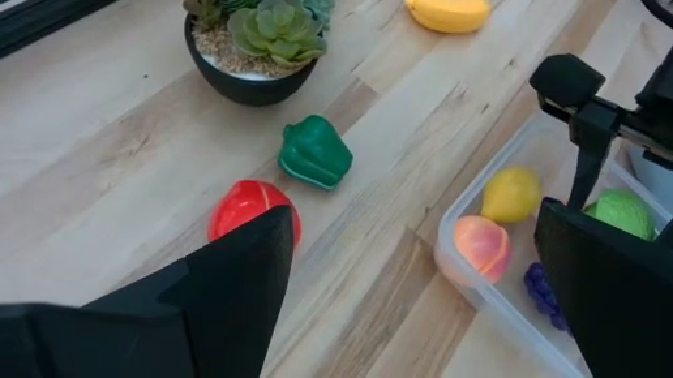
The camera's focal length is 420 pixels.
How close are the fingertips to the lime green fruit near (620, 209), distance-wise? (in cm)
Answer:
22.8 cm.
How far must the end effector move forward until its tips are level with the dark green pepper near (314, 155)? (in cm)
Answer:
19.3 cm.
how far do the fingers have to go forward to get to the red fruit near (254, 196)
(in cm)
Answer:
15.3 cm.
How far left/right must the TCP travel to sit in line with the red fruit near (254, 196)? (in cm)
Answer:
8.8 cm to the left.
